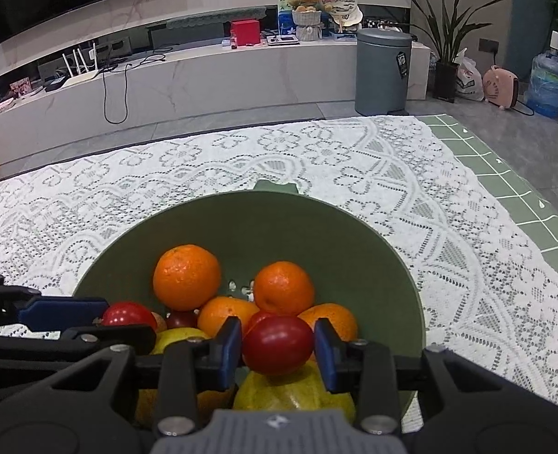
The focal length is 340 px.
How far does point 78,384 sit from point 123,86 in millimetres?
1725

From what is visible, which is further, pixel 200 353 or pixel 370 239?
pixel 370 239

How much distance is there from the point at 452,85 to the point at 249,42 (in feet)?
3.73

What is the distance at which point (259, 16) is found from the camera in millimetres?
1617

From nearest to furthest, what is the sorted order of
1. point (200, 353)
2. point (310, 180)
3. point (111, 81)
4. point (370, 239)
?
point (200, 353) → point (370, 239) → point (310, 180) → point (111, 81)

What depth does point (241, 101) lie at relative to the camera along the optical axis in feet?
5.33

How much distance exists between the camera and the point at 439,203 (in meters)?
0.35

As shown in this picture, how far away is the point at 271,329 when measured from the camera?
136 mm

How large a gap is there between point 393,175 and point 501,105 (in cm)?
188.9

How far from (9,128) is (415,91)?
2.25 metres

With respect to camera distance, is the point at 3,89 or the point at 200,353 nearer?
the point at 200,353

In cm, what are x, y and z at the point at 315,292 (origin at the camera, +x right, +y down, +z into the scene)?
(2.7, 4.8, 25.3)

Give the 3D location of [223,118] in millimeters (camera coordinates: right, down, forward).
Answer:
(-265, -524, 1601)

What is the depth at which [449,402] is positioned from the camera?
2.33 inches

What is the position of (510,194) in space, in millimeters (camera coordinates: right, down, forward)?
(295, -45, 369)

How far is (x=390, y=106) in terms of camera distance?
1.48 metres

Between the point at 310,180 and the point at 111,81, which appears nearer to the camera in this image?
the point at 310,180

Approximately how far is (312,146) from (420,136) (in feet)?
0.57

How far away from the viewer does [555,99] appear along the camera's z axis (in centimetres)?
157.7

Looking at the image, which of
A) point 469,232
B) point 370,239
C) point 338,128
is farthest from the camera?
point 338,128

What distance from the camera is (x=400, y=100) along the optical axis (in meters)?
1.46

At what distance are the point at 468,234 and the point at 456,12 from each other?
68.28 inches

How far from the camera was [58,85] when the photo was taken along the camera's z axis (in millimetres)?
1444
